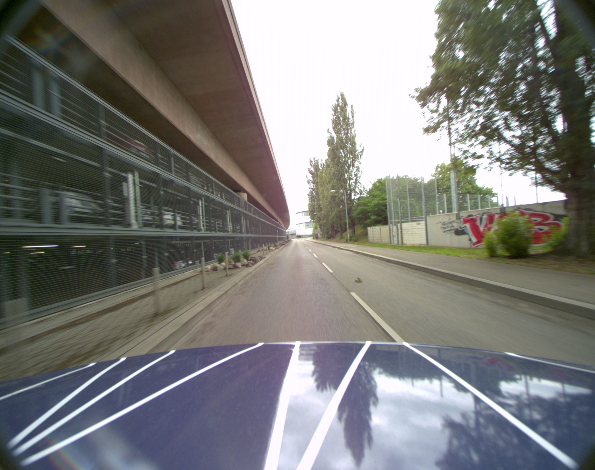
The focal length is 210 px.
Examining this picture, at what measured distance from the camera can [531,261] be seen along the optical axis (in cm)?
823

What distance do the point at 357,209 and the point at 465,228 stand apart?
19353 mm

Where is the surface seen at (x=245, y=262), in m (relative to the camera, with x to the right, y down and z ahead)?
(-3.11, 1.47, 12.32)

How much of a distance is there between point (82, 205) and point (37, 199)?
110 centimetres

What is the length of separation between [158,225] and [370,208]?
2799 cm

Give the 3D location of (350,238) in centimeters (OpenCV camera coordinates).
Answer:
(907, 22, 3669)

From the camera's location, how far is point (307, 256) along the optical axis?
16707 mm

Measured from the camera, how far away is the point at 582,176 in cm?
694

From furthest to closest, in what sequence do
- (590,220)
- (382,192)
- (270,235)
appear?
(270,235) > (382,192) > (590,220)

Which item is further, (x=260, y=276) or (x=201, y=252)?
(x=201, y=252)

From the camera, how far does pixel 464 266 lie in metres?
8.38

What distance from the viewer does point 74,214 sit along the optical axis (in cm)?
604

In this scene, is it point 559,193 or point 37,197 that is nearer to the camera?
point 37,197

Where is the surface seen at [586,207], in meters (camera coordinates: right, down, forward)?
(9.59, -0.99, 6.96)

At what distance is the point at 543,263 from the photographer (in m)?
7.73

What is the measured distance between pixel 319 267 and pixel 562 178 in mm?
9282

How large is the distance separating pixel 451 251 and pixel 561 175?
24.6 ft

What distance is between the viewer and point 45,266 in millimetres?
4594

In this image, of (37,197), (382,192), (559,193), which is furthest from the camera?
(382,192)

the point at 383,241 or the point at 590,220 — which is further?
the point at 383,241

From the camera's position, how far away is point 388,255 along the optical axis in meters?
13.1

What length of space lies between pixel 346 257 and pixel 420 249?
625 centimetres

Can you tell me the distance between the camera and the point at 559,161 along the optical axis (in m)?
7.13
